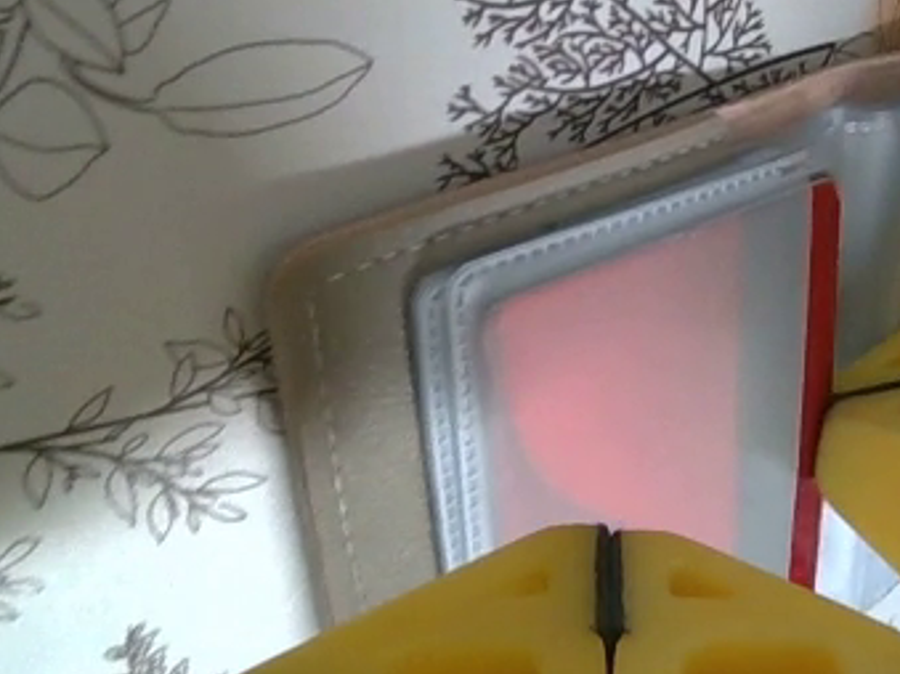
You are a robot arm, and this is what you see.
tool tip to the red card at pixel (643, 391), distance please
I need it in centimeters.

The red card at pixel (643, 391) is 3.4 centimeters away.

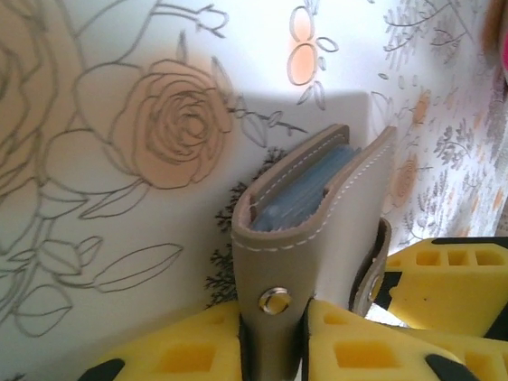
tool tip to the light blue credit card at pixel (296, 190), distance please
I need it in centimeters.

The light blue credit card at pixel (296, 190) is 3.5 centimeters away.

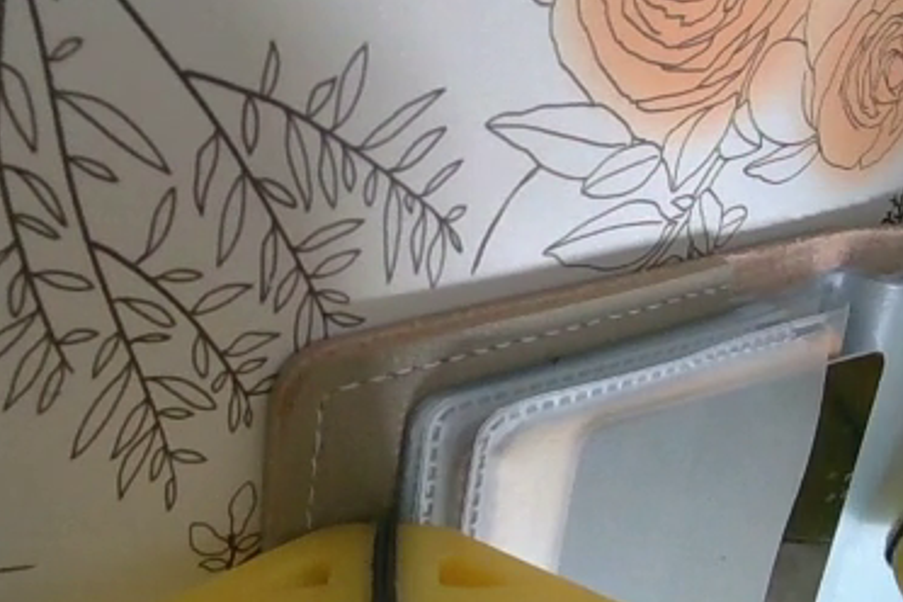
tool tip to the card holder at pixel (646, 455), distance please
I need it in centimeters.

The card holder at pixel (646, 455) is 3.2 centimeters away.

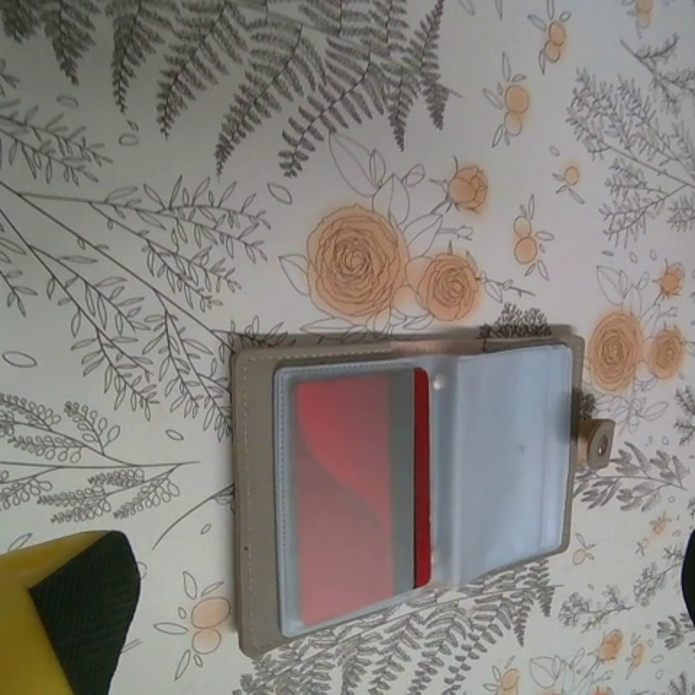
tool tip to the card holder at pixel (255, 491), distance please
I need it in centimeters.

The card holder at pixel (255, 491) is 10.4 centimeters away.

